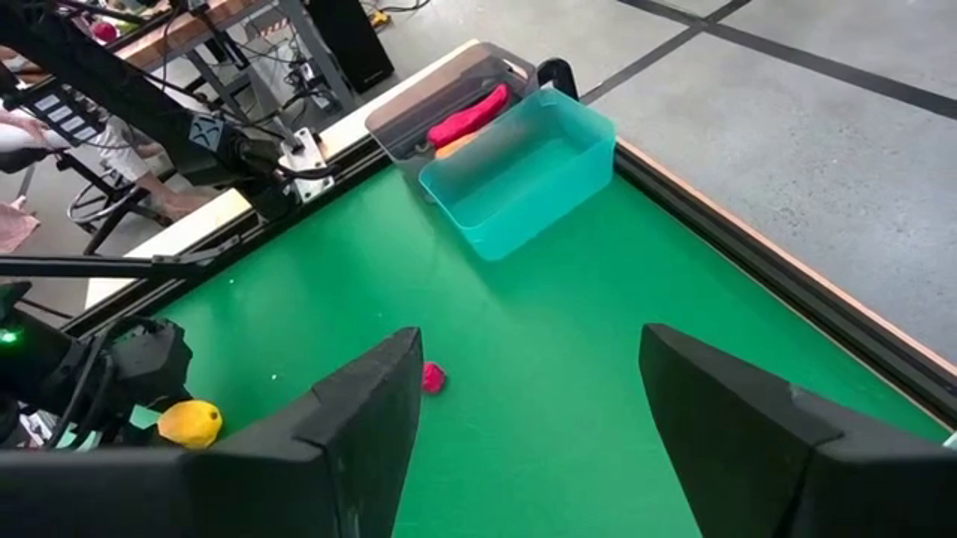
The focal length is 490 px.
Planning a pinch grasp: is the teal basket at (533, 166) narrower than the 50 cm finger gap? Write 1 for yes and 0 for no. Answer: 1
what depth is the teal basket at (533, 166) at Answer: 58.5 cm
